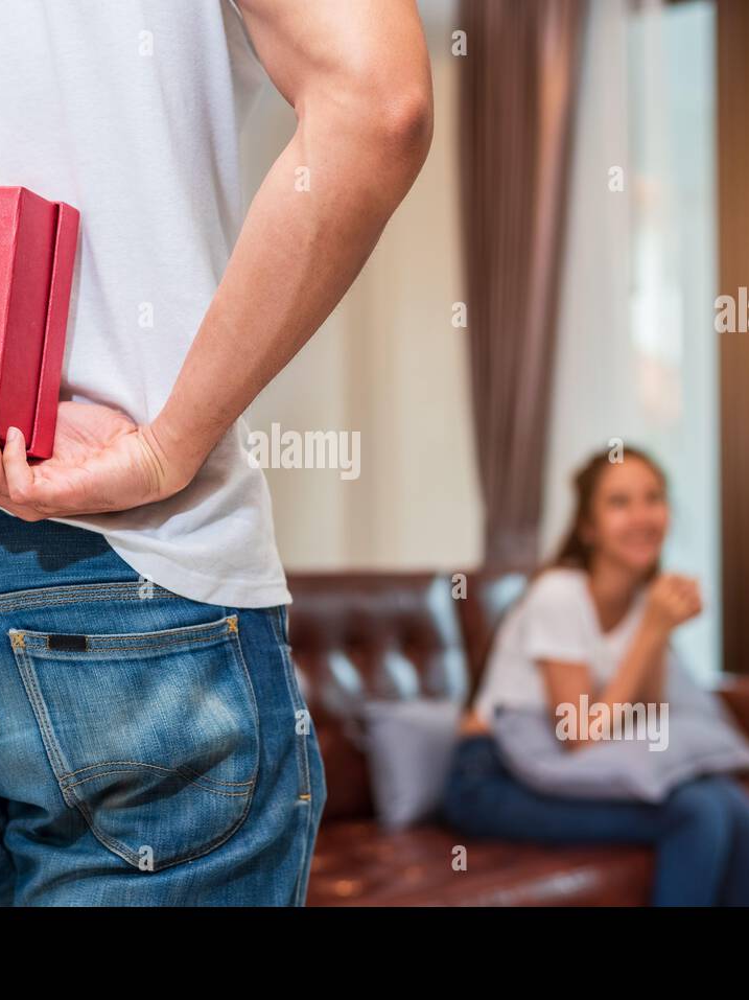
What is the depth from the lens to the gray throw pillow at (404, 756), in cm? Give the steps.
Edges: (409, 700), (409, 827)
Real size across the line of sight ≈ 28.1 cm
Apparent size = 827 − 700 = 127 px
Focal length ≈ 1380 px
Depth = focal length × real size / apparent size = 1380 × 28.1 / 127 = 305.3 cm
